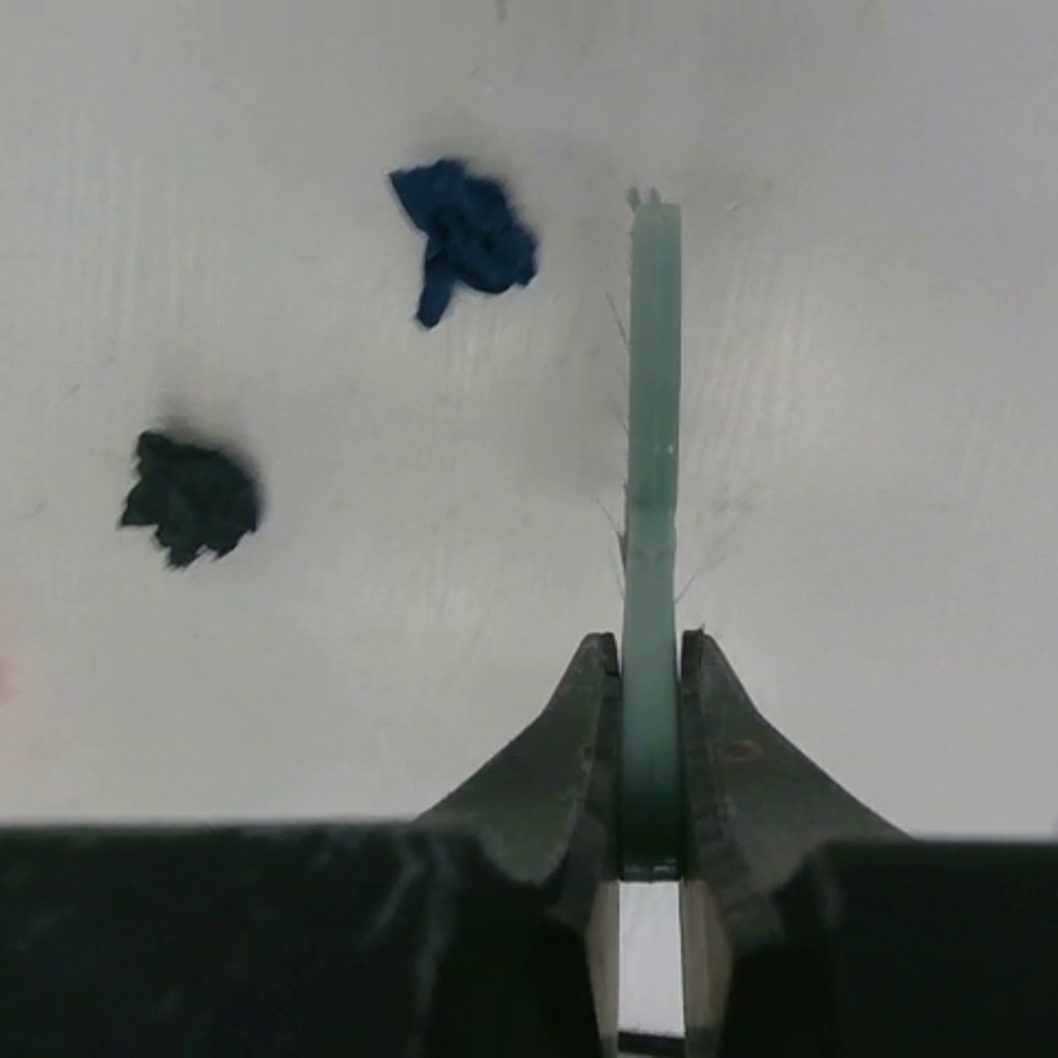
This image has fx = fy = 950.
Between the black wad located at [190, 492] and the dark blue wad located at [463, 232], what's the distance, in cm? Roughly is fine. ~13 centimetres
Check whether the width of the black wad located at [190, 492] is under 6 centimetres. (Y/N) Y
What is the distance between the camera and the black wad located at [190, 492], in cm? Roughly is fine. ~34 centimetres
